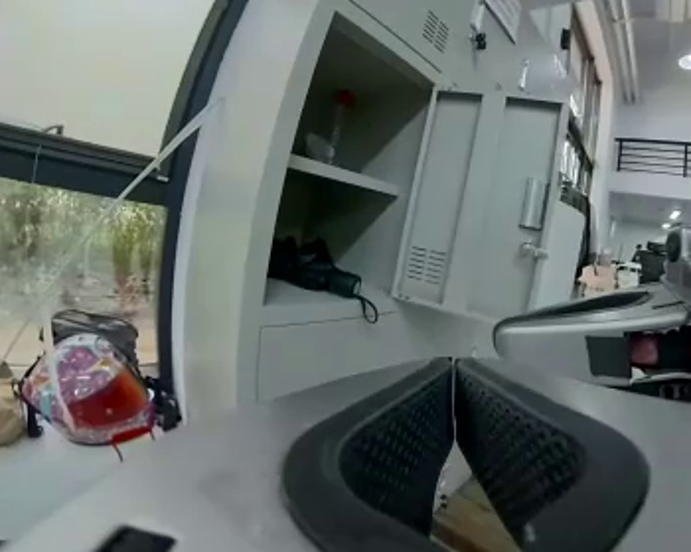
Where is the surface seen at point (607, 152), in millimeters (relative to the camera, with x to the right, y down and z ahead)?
(4878, -2236, 3860)

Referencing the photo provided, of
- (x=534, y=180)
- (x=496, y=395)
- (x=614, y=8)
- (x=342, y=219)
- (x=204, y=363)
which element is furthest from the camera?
(x=614, y=8)

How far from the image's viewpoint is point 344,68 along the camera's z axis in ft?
1.69

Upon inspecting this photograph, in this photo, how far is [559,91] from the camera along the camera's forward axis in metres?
0.83

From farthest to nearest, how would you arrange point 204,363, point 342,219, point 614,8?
point 614,8, point 342,219, point 204,363

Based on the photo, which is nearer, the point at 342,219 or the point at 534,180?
the point at 534,180

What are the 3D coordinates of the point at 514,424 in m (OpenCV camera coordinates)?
(0.043, 0.043, 0.071)

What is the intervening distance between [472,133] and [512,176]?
0.358 ft

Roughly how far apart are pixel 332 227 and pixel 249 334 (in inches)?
16.07

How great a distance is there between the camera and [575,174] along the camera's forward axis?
349.8cm

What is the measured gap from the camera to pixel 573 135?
3033 mm

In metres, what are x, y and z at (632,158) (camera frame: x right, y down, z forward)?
(5.603, -2.177, 3.774)

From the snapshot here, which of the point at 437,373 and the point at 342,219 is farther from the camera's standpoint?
the point at 342,219

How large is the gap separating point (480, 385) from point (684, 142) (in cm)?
697.8

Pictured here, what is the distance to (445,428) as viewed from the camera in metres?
0.10

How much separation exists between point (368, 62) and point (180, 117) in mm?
683

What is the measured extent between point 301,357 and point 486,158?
44.5 cm

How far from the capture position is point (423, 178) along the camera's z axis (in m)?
0.52

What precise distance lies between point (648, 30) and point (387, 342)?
6.35 metres

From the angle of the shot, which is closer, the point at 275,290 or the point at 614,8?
the point at 275,290

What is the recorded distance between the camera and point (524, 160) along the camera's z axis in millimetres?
415

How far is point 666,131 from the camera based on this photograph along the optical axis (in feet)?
9.72

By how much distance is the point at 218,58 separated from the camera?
0.81 meters
